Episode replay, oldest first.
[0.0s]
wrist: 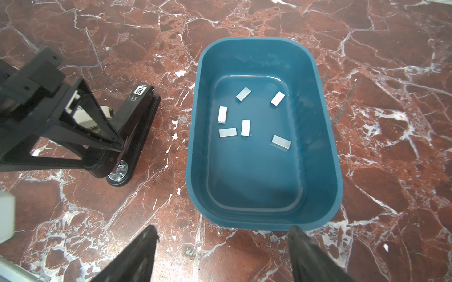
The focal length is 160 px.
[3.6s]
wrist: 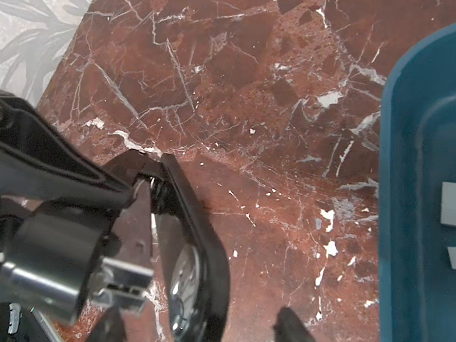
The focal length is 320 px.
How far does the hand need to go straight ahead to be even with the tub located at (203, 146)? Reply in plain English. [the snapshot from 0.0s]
Measured along the approach axis, the fingertips are short of the tub located at (203, 146) by 139 millimeters.
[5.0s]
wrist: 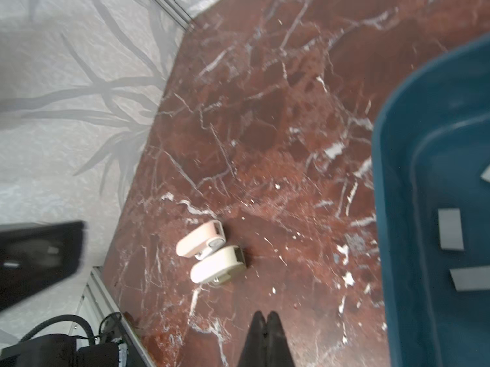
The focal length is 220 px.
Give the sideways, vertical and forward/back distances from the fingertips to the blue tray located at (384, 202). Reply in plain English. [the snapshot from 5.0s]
Relative to the gripper's fingertips, the blue tray located at (384, 202) is positioned 77 millimeters right, 23 millimeters up and 57 millimeters forward.
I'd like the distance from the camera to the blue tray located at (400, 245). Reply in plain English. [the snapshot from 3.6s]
Relative to the camera, the blue tray located at (400, 245) sits at a depth of 194 millimeters.
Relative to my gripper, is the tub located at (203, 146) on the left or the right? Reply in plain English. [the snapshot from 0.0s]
The tub located at (203, 146) lies to the gripper's left.
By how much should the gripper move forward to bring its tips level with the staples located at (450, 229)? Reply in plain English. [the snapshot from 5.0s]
Counting only the direction the gripper points, the staples located at (450, 229) is ahead of the jaw tips by 68 millimeters.
